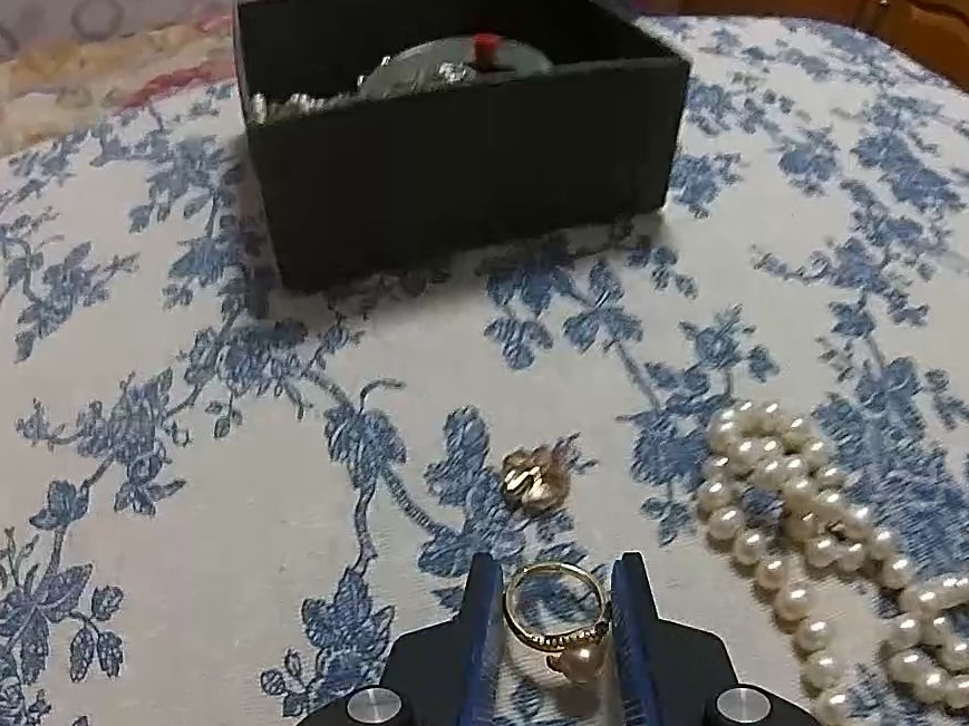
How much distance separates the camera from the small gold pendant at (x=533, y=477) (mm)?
About 152 mm.
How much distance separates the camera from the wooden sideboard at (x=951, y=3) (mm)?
About 1033 mm.
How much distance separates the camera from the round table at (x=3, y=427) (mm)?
About 148 mm.
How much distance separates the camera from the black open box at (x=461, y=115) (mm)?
About 166 mm.
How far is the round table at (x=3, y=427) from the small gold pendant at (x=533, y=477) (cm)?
About 15 cm.
